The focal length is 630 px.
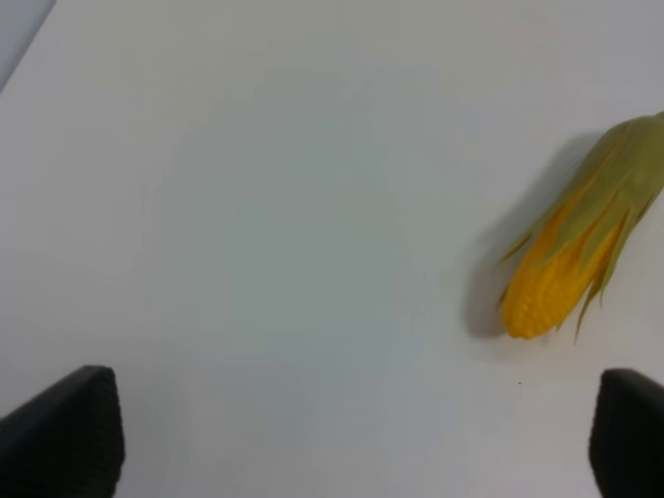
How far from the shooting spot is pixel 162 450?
1.104ft

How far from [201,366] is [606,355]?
0.233m

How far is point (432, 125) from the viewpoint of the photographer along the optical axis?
429mm

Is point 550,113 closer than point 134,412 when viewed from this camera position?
No

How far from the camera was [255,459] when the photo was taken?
1.100 feet

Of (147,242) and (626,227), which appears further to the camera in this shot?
(147,242)

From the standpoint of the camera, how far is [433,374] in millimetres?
361

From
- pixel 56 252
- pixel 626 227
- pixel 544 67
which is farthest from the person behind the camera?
pixel 544 67

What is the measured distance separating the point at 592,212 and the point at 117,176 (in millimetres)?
290

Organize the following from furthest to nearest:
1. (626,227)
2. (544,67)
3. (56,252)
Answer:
1. (544,67)
2. (56,252)
3. (626,227)

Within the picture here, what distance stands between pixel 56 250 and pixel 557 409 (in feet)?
1.017

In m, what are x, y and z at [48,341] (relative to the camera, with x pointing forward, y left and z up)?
(0.366, 0.162, -0.056)

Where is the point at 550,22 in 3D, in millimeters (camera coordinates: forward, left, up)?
(476, -164, 167)

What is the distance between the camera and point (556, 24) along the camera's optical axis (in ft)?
1.560

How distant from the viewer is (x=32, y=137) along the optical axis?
425 mm

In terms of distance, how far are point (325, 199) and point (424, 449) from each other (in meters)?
0.163

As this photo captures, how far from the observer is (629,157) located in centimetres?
35.3

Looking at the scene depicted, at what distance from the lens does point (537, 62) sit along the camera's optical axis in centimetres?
45.4

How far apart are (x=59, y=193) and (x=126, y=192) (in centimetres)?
4.2

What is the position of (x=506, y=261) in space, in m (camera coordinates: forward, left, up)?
(0.389, -0.108, -0.010)

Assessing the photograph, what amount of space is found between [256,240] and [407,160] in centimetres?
11.3

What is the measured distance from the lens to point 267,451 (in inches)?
13.29

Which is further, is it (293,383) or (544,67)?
(544,67)
